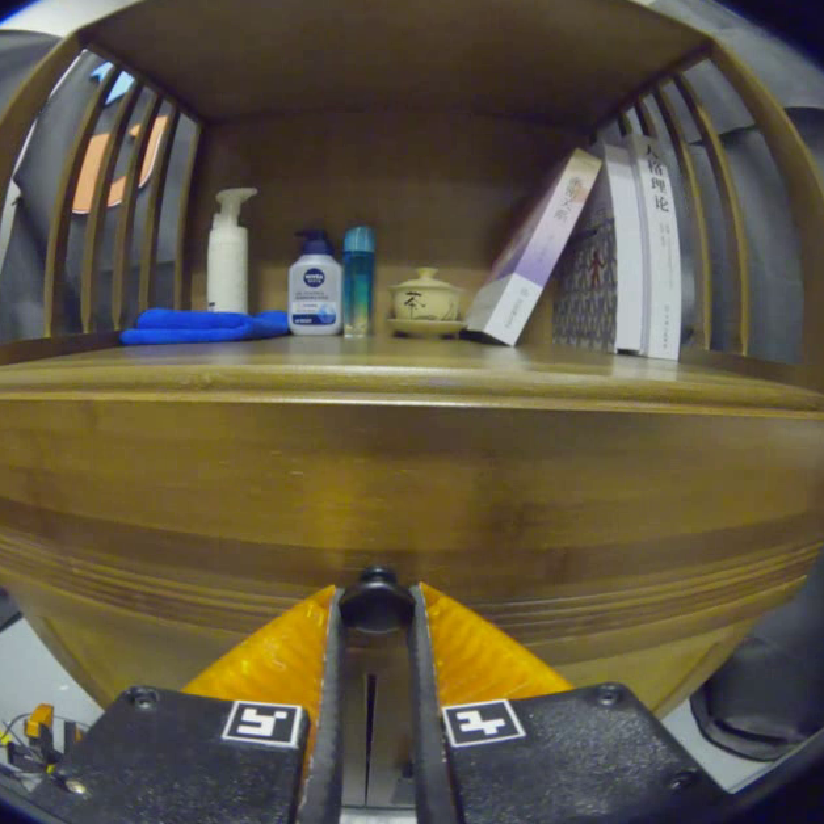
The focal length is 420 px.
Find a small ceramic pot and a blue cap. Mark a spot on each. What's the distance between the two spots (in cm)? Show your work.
Small ceramic pot: at (421, 297), depth ≈ 39.8 cm
Blue cap: at (357, 242), depth ≈ 41.8 cm
Gap in the image plane ≈ 10.5 cm
Depth gap = 41.8 - 39.8 = 2.0 cm
Straight-line distance = √(gap in the image plane² + depth gap²) = √(10.5² + 2.0²) = 10.7 cm
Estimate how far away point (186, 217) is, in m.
0.435
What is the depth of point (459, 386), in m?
0.152
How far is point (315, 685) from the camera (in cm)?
8.2
